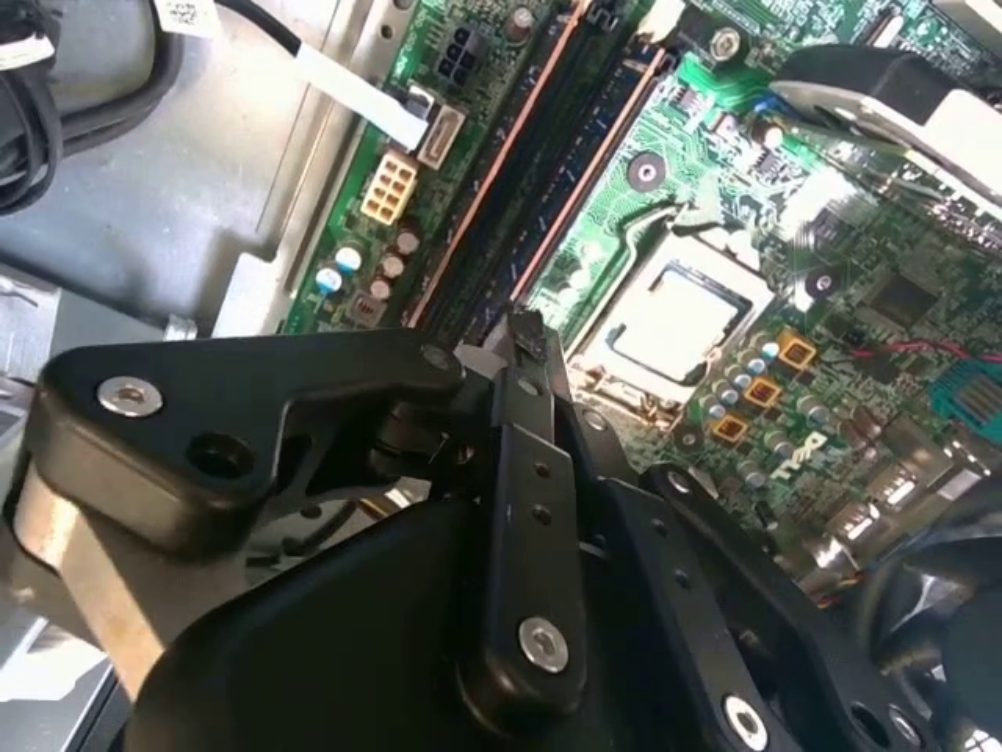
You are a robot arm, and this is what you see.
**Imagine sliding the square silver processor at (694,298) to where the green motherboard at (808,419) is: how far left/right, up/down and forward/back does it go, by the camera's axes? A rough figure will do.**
right: 2 inches, down: 2 inches, forward: 1 inch

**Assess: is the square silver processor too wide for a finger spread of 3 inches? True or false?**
false

